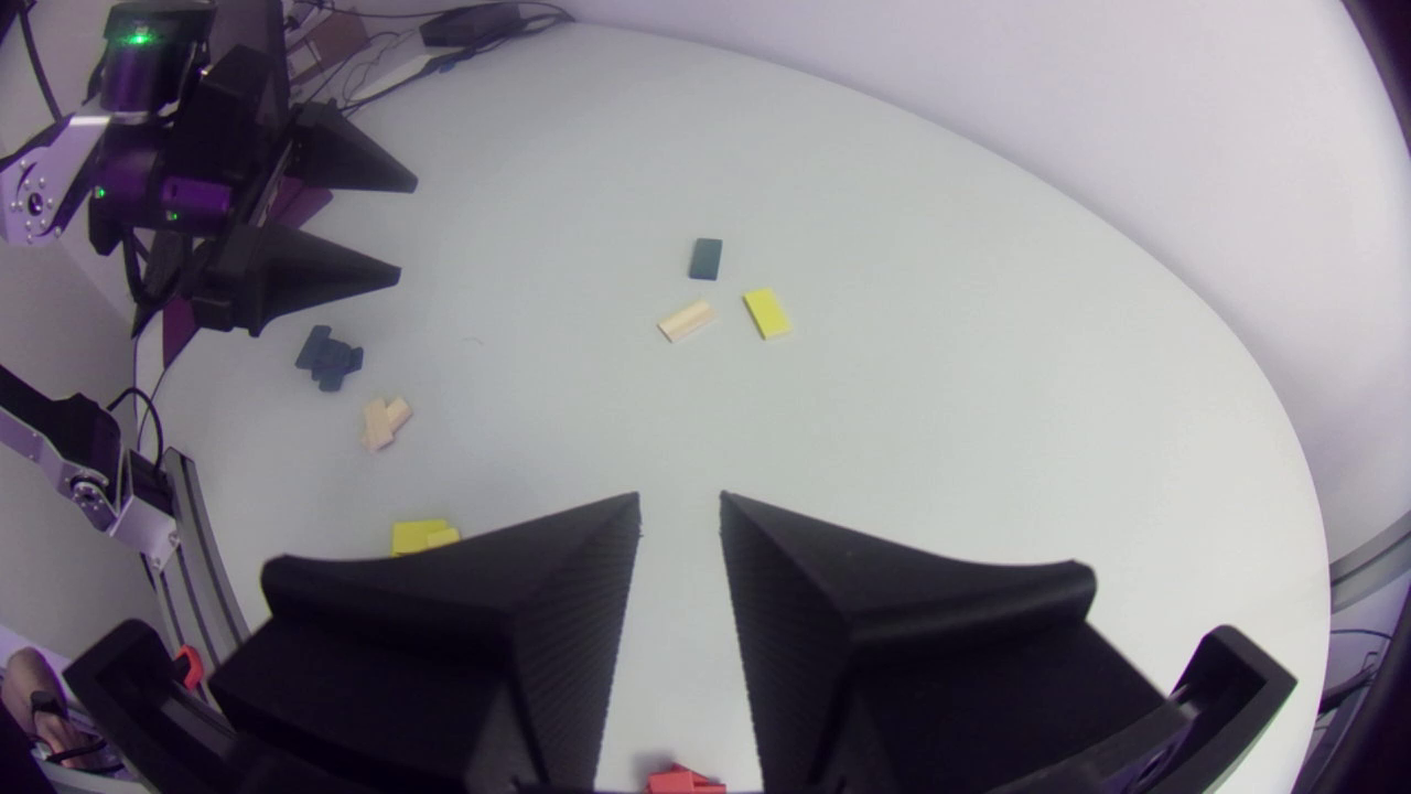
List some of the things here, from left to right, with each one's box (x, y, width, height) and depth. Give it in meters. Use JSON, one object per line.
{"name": "black plastic part", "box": [286, 101, 132, 92], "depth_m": 0.216}
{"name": "beige wooden block", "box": [364, 398, 30, 53], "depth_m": 0.319}
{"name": "yellow block", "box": [391, 519, 59, 37], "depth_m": 0.282}
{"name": "beige wooden block", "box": [658, 300, 57, 42], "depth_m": 0.366}
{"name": "yellow block", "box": [743, 288, 48, 52], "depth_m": 0.362}

